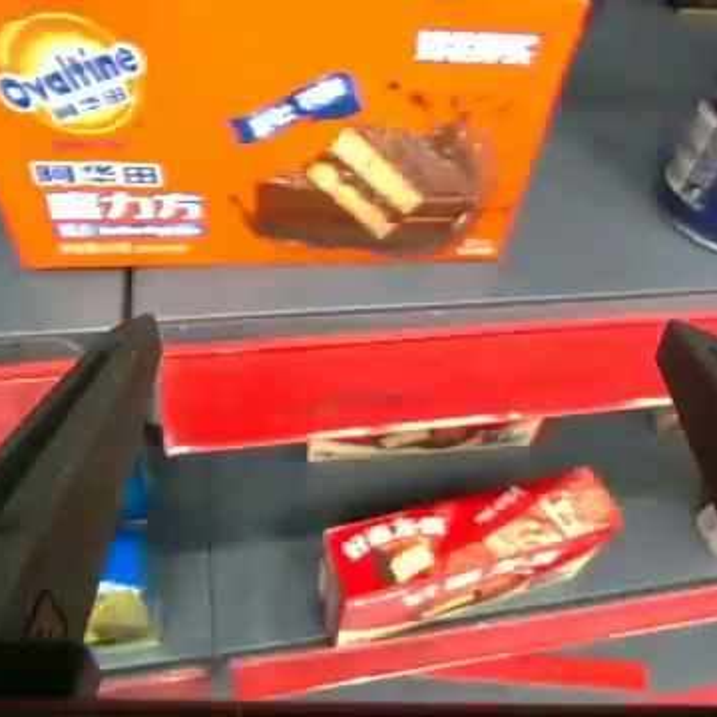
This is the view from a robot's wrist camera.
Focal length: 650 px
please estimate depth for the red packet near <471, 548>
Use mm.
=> 503 millimetres.
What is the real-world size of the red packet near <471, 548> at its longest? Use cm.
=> 23.6 centimetres.
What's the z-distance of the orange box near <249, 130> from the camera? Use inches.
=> 8.0 inches.
